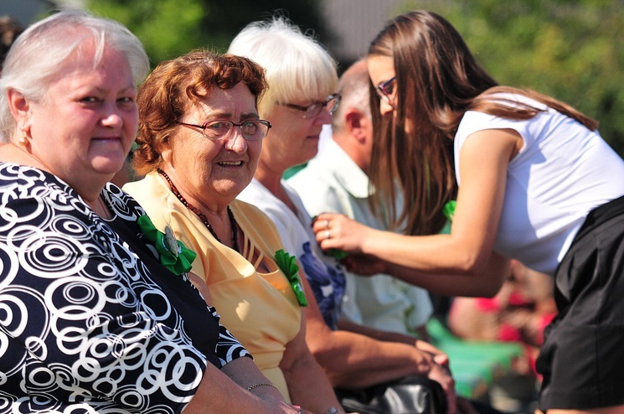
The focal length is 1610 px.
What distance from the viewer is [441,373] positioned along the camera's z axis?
6469 millimetres

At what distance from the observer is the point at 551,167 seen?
5.78m

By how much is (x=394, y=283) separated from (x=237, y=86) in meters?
3.07

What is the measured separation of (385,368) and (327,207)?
52.5 inches

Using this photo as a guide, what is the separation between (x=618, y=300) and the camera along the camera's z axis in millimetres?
5426

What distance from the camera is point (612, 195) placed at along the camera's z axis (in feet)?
18.9

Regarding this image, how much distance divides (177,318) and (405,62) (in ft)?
8.92

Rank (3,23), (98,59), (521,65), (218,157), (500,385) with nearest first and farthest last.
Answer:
(98,59)
(218,157)
(3,23)
(500,385)
(521,65)

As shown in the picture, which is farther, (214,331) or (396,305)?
(396,305)

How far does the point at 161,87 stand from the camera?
484 centimetres

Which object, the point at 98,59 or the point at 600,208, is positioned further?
the point at 600,208

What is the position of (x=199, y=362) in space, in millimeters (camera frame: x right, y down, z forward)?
(-241, 334, 3455)

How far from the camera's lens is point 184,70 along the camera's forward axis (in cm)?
483

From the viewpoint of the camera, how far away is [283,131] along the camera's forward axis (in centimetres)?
641

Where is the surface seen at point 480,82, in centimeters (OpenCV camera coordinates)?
(66, -49, 630)

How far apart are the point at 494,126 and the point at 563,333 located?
30.0 inches

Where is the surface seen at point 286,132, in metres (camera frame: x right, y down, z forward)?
(-0.10, -0.30, 6.42)

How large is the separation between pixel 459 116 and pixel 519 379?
6.35m

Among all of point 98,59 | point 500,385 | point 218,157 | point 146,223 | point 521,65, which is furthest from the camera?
point 521,65

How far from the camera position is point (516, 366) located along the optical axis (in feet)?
39.0

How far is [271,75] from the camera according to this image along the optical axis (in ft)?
20.3

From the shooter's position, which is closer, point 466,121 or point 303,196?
point 466,121

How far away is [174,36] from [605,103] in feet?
32.7
